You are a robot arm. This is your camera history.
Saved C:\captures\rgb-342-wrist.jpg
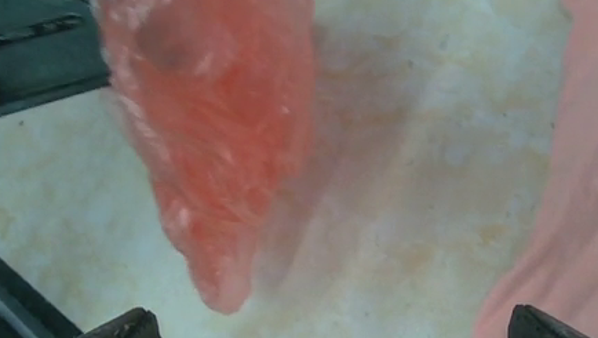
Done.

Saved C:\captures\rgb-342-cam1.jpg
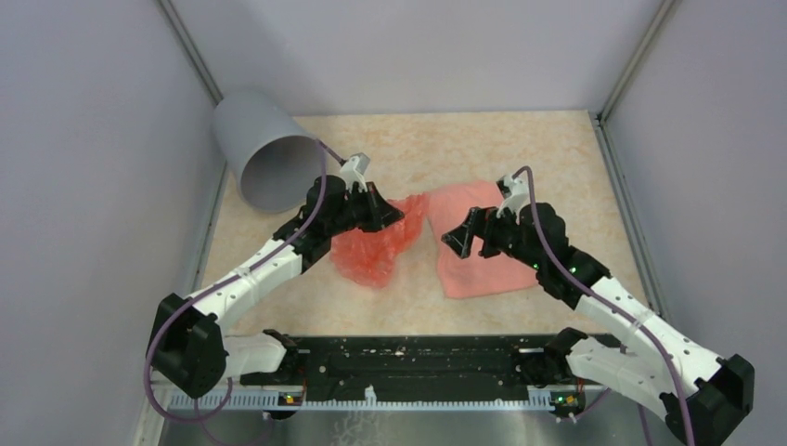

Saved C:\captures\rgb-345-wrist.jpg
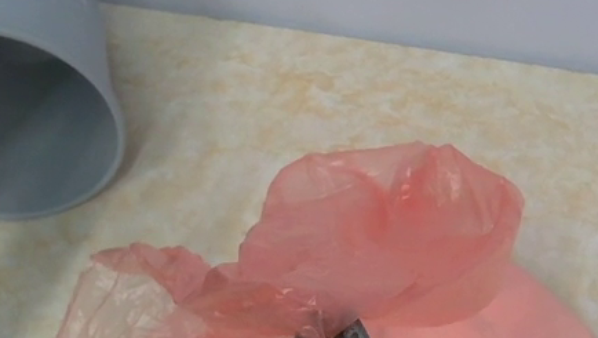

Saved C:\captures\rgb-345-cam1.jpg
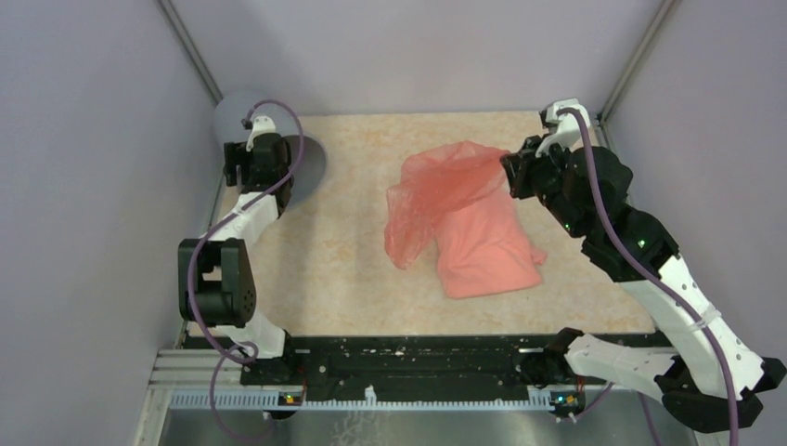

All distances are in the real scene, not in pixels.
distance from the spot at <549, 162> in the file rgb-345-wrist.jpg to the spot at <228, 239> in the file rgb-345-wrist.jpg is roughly 35 cm
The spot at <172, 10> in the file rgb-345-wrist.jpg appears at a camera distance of 89 cm.
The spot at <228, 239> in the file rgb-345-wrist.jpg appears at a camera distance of 64 cm.
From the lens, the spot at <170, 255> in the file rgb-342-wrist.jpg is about 48 cm away.
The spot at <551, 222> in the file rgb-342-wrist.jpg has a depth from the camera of 30 cm.
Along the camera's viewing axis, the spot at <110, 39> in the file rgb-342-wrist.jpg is 18 cm out.
